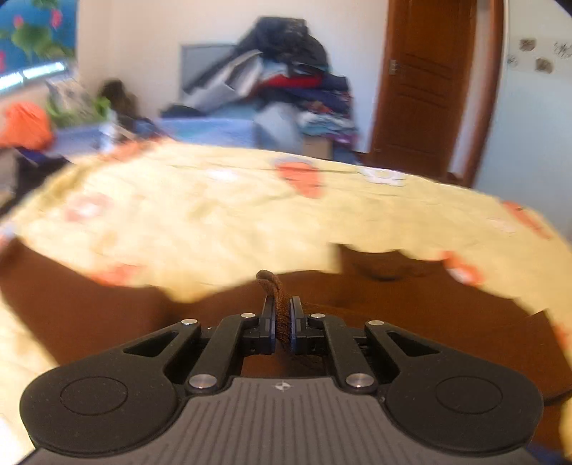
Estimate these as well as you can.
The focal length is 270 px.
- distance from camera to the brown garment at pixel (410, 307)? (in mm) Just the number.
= 240
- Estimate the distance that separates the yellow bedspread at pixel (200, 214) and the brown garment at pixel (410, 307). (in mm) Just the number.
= 285
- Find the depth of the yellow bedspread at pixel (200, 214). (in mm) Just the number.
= 356
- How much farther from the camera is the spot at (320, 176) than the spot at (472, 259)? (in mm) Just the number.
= 181
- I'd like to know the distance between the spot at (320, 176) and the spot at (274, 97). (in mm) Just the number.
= 1465
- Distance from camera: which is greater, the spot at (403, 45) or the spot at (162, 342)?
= spot at (403, 45)
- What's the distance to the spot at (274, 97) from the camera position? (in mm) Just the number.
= 1675
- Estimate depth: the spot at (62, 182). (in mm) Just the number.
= 391
